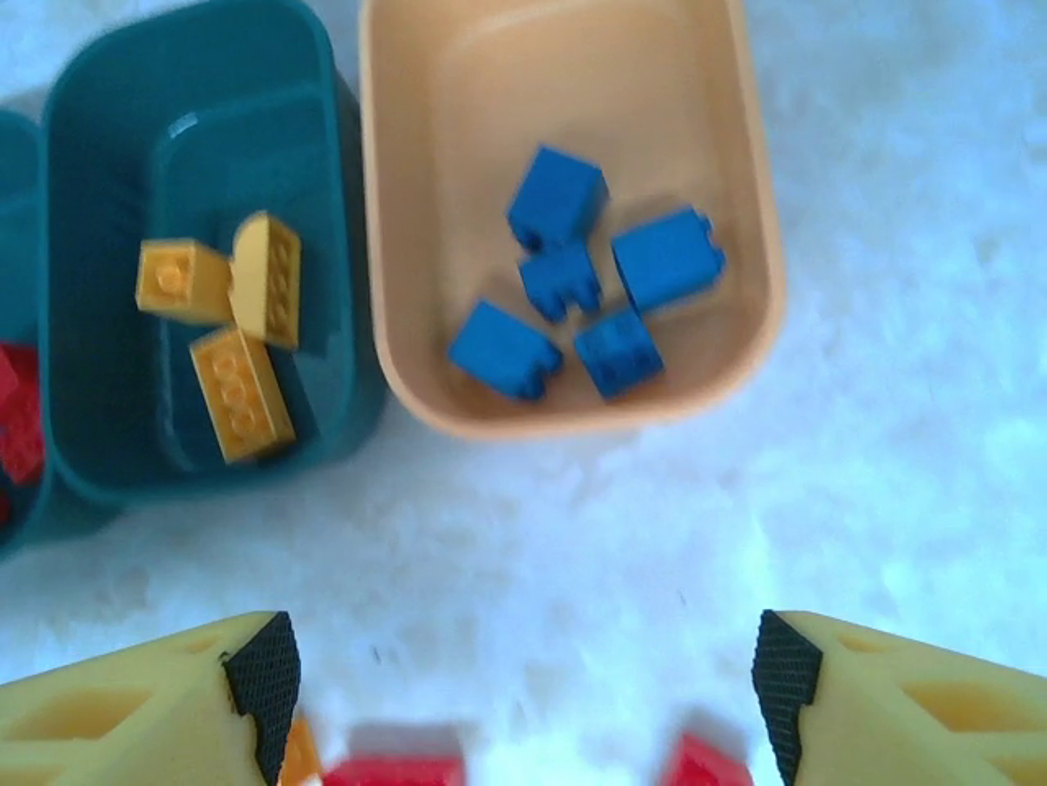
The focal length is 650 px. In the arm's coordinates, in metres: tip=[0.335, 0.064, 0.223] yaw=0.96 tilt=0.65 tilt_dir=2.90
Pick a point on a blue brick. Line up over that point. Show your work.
Blue brick: at (499, 351)
Where the gripper would land: (646, 544)
Offset right in the picture ≈ -0.059 m
Offset up in the picture ≈ 0.086 m
Picture right, in the arm's axes = (cos(yaw), sin(yaw)) = (cos(0.96), sin(0.96)) = (0.574, 0.819)
Picture up, in the arm's axes = (-sin(yaw), cos(yaw)) = (-0.819, 0.574)
Move = offset right · picture right + offset up · picture up = -0.059 · (0.574, 0.819) + 0.086 · (-0.819, 0.574) = (-0.104, 0.001) m
Goal = tip + move = (0.335, 0.064) + (-0.104, 0.001) = (0.231, 0.065) m
Length of the move = √((-0.104)² + 0.001²) = 0.104 m
Lined up before the move (within 0.02 m)? 0.104 ≥ 0.02, so no
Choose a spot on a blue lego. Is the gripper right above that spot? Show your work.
Blue lego: at (666, 257)
Where the gripper would land: (646, 544)
Offset right in the picture ≈ 0.015 m
Offset up in the picture ≈ 0.123 m
Picture right, in the arm's axes = (cos(yaw), sin(yaw)) = (cos(0.96), sin(0.96)) = (0.574, 0.819)
Picture up, in the arm's axes = (-sin(yaw), cos(yaw)) = (-0.819, 0.574)
Move = offset right · picture right + offset up · picture up = 0.015 · (0.574, 0.819) + 0.123 · (-0.819, 0.574) = (-0.092, 0.083) m
Goal = tip + move = (0.335, 0.064) + (-0.092, 0.083) = (0.243, 0.147) m
Length of the move = √((-0.092)² + 0.083²) = 0.124 m
Lined up (within 0.02 m)? 0.124 ≥ 0.02, so no
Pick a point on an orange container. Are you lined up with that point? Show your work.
Orange container: at (638, 85)
Where the gripper would land: (646, 544)
Offset right in the picture ≈ 0.005 m
Offset up in the picture ≈ 0.225 m
Picture right, in the arm's axes = (cos(yaw), sin(yaw)) = (cos(0.96), sin(0.96)) = (0.574, 0.819)
Picture up, in the arm's axes = (-sin(yaw), cos(yaw)) = (-0.819, 0.574)
Move = offset right · picture right + offset up · picture up = 0.005 · (0.574, 0.819) + 0.225 · (-0.819, 0.574) = (-0.181, 0.133) m
Goal = tip + move = (0.335, 0.064) + (-0.181, 0.133) = (0.154, 0.197) m
Length of the move = √((-0.181)² + 0.133²) = 0.225 m
Lined up (within 0.02 m)? 0.225 ≥ 0.02, so no
